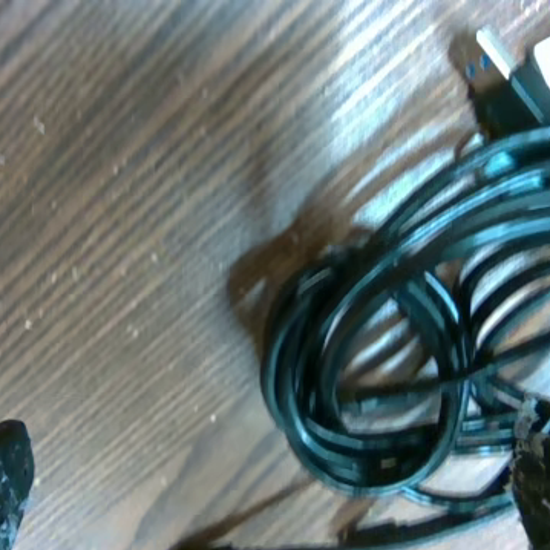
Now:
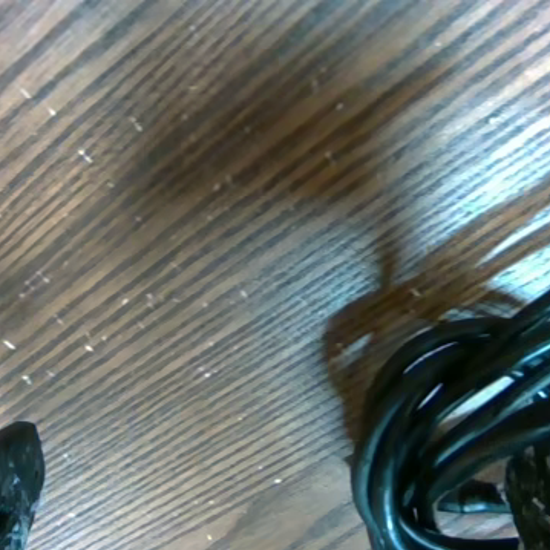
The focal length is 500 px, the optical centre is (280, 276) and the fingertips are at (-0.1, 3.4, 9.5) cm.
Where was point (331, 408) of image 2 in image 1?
[245, 347]
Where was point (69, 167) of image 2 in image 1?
out of view
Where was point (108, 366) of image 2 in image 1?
[48, 339]
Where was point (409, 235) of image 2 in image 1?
[281, 189]
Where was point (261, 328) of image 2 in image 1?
[174, 285]
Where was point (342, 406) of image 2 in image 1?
[253, 343]
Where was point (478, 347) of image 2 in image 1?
[343, 269]
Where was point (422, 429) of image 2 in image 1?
[310, 342]
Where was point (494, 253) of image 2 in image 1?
[350, 196]
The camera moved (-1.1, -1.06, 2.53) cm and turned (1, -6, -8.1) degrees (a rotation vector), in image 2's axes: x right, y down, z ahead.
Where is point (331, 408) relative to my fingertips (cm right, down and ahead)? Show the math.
In image 1: (245, 347)
Lens distortion: small
Without the rotation = (245, 347) rotated by (-1, 6, 8.1) degrees = (287, 354)
Shift in y = 354 − 408 = -54 px
Pixels from centre = 354 − 276 = 78 px
Depth = (focal length × move down − pixels from centre × move ahead) ÷ shift = (500 × (-1.06) − 78 × 2.53) ÷ (-54) = (-530 − 197.34) ÷ (-54) = -727.34 ÷ (-54) = 13.5 cm
Right of the camera = (x − centre x) × depth ÷ focal length = (331 − 280) × 13.5 ÷ 500 = 1.4 cm
Down from the camera = (y − centre y) × depth ÷ focal length = (408 − 276) × 13.5 ÷ 500 = 3.6 cm
Offset = (right, down, depth) − fingertips = (1.4, 3.6, 13.5) − (-0.1, 3.4, 9.5) = (1.5, 0.2, 4.0) cm
Between the fingers? no
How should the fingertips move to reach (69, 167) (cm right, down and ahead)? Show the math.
In image 1: out of view, so can't triangulate
Depth ≈ 10.4 cm
Right of the camera = (x − centre x) × depth ÷ focal length = (69 − 280) × 10.4 ÷ 500 = -4.4 cm
Down from the camera = (y − centre y) × depth ÷ focal length = (167 − 276) × 10.4 ÷ 500 = -2.3 cm
Offset = (right, down, depth) − fingertips = (-4.4, -2.3, 10.4) − (-0.1, 3.4, 9.5) = (-4.3, -5.7, 0.9) cm
Between the fingers? no
